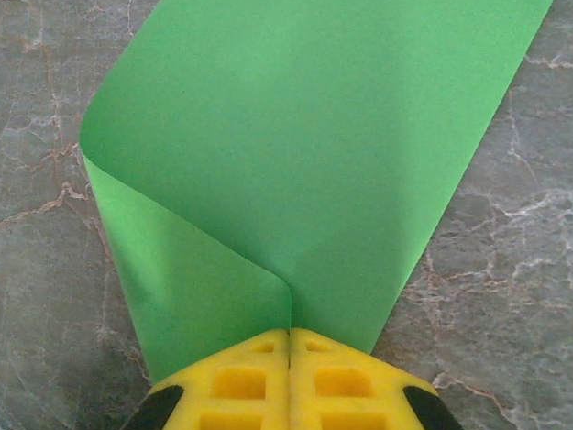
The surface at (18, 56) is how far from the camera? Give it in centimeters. 15.0 centimeters
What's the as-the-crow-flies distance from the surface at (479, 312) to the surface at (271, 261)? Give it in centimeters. 5.1 centimeters
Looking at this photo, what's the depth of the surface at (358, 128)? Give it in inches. 3.6 inches
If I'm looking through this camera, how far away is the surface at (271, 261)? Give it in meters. 0.097 meters
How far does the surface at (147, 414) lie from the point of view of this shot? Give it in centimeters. 5.7 centimeters
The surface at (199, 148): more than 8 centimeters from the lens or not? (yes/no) yes
